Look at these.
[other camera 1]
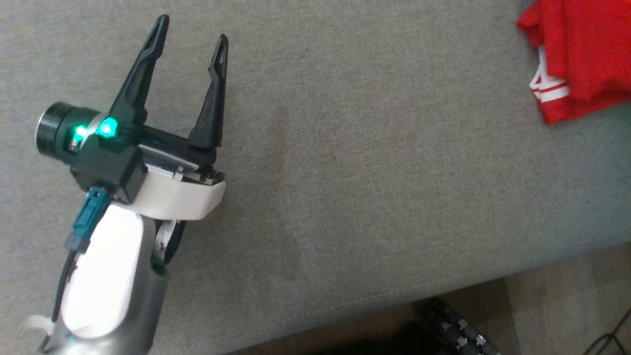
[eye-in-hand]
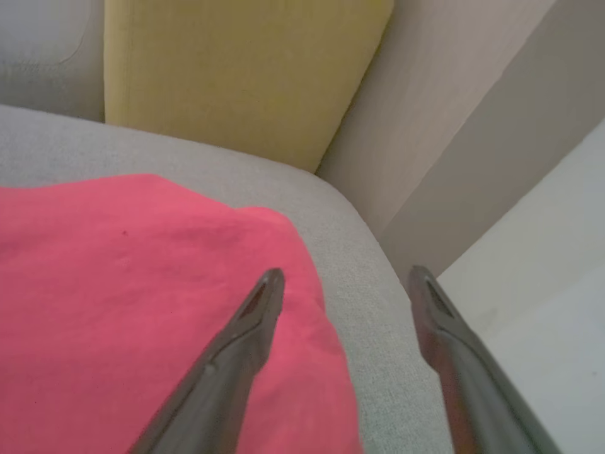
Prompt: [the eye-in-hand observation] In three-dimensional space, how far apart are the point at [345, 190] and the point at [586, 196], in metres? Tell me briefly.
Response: roughly 0.342 meters

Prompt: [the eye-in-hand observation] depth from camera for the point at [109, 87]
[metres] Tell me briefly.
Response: Close to 0.424 meters.

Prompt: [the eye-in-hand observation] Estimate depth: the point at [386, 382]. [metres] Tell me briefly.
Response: The point at [386, 382] sits about 0.212 meters away.

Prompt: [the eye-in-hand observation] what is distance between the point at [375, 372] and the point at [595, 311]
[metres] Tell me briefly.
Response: I'd say 0.377 meters.

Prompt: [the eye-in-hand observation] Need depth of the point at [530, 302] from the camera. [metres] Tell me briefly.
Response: 0.439 meters.

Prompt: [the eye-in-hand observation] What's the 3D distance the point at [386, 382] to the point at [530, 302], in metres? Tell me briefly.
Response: 0.375 meters or so.

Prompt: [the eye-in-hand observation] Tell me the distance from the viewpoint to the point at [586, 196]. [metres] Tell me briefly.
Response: Around 0.381 meters.

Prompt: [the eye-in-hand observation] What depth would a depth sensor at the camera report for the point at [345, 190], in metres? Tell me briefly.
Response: Close to 0.495 meters.

